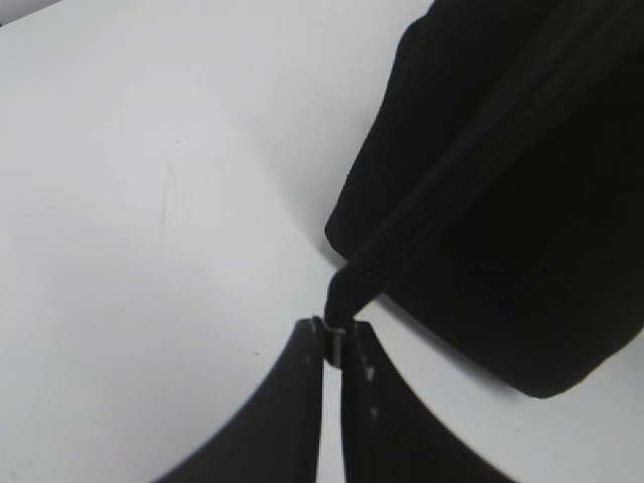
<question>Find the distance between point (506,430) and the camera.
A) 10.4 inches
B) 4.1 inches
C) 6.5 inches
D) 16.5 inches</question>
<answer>A)</answer>
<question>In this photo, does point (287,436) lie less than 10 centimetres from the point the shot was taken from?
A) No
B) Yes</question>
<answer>B)</answer>
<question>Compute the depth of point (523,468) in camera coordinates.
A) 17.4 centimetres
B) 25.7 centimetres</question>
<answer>B)</answer>
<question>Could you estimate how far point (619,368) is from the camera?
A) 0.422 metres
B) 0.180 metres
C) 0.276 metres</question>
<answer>C)</answer>
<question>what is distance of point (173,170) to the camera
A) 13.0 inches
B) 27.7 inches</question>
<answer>A)</answer>
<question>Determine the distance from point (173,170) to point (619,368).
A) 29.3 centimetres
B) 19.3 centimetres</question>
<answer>A)</answer>
